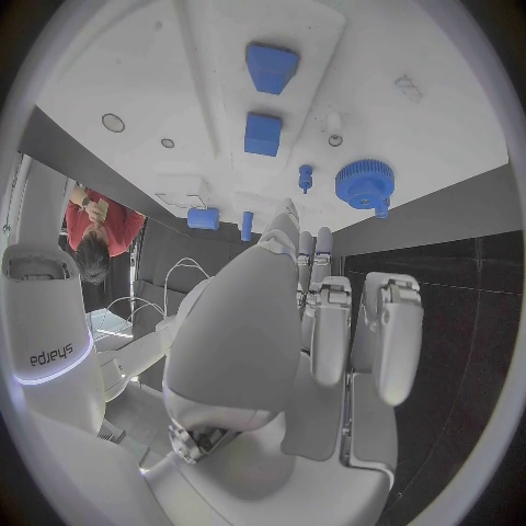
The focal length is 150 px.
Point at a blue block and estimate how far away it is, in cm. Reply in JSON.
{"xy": [262, 132], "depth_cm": 7.6}
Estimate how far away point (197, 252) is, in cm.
105.2
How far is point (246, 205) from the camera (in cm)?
20.7
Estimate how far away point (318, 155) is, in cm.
11.2
